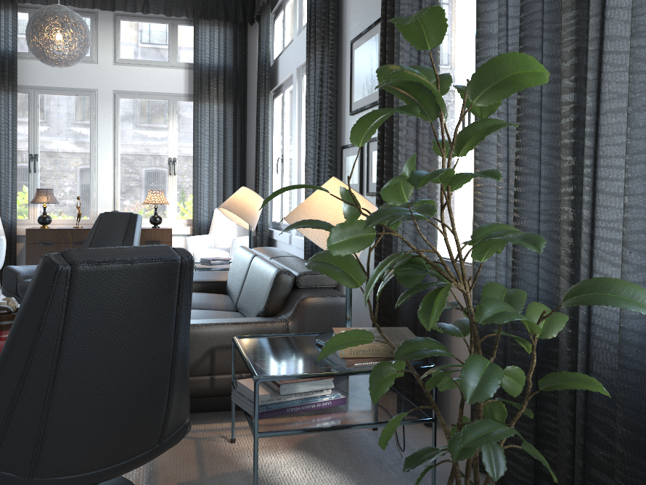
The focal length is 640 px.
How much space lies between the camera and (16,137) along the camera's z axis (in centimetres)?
661

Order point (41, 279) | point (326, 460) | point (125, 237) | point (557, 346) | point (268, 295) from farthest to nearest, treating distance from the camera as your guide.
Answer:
point (125, 237) > point (268, 295) > point (326, 460) > point (557, 346) > point (41, 279)

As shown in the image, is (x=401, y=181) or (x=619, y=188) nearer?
(x=401, y=181)

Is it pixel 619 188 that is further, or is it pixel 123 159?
pixel 123 159

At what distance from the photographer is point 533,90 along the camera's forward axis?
6.15 ft

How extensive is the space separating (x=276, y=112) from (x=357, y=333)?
18.3ft

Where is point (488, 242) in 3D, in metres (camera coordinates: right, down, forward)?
(0.35, 0.00, 1.35)

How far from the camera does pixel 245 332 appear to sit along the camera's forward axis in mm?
2629

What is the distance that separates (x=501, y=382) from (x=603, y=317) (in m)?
0.34

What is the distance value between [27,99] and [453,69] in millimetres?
5466

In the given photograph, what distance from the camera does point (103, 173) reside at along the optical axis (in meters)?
6.97

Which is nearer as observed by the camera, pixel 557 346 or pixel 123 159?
pixel 557 346

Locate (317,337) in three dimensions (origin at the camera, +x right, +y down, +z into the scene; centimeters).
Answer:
(-2, 35, 239)

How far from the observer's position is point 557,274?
1.87 meters

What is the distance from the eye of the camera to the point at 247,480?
219 cm

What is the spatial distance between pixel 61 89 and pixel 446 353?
254 inches

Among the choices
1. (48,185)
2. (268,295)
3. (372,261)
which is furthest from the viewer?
(48,185)

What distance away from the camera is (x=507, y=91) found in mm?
1339

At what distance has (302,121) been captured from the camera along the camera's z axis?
5558 millimetres

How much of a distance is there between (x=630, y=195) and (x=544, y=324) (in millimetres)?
360

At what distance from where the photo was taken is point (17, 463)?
1.57m

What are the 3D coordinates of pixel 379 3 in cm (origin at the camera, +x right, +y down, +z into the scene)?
(31, -132, 349)

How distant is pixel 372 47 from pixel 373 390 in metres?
2.61
